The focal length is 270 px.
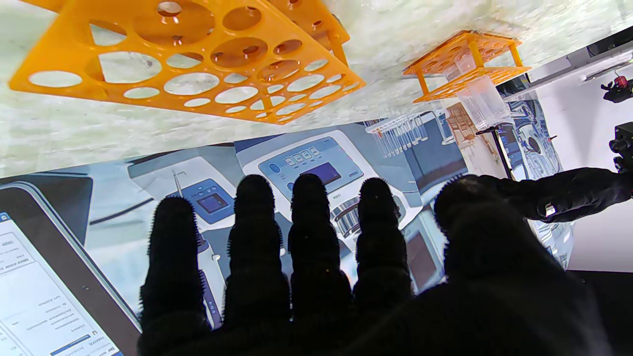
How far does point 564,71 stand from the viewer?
1.360 meters

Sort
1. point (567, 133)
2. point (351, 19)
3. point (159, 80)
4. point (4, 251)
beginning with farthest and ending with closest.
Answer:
point (567, 133) > point (4, 251) > point (351, 19) > point (159, 80)

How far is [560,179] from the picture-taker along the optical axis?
0.375m

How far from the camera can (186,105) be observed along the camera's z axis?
17.3 centimetres

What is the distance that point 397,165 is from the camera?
1.076 m

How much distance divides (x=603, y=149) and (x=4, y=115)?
4.155m

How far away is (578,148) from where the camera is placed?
2912 millimetres

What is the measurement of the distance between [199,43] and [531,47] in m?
0.665

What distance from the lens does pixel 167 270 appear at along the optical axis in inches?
3.54

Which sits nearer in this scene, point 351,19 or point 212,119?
point 351,19

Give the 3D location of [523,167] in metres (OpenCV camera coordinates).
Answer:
(1.347, -0.071, 1.730)

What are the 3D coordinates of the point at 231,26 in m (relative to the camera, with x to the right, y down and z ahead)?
(-0.036, -0.065, 0.115)

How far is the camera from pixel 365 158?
0.967 metres

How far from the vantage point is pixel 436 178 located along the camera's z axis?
48.37 inches

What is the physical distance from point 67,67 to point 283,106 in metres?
0.152

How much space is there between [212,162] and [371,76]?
1.333 feet

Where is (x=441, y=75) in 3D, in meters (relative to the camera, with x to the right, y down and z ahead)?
(0.225, -0.184, 0.478)

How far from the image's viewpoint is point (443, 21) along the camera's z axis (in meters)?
0.297

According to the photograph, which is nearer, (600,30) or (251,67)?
(251,67)

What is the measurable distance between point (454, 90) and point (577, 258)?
402.0 centimetres

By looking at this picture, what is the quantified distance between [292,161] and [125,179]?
0.391m

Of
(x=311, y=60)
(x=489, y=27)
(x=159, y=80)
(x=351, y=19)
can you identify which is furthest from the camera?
(x=489, y=27)

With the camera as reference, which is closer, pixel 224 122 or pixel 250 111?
pixel 250 111
